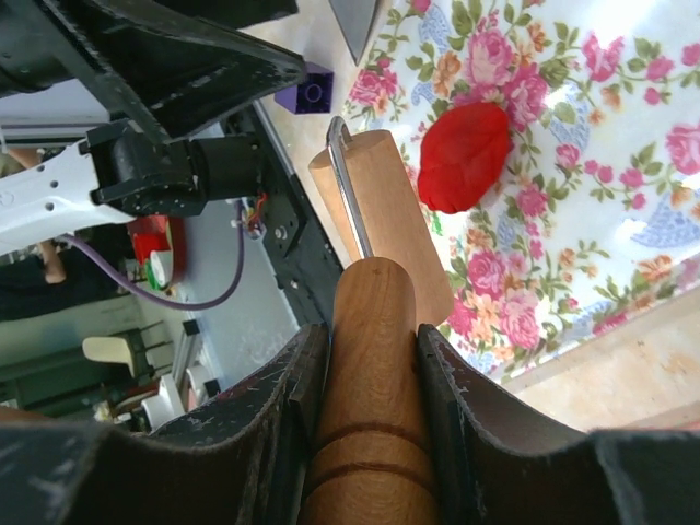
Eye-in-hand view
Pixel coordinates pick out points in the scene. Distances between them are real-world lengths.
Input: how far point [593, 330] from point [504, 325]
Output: 62mm.
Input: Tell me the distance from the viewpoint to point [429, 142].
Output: 272mm.
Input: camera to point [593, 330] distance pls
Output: 211mm.
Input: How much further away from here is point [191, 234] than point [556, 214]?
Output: 568mm.
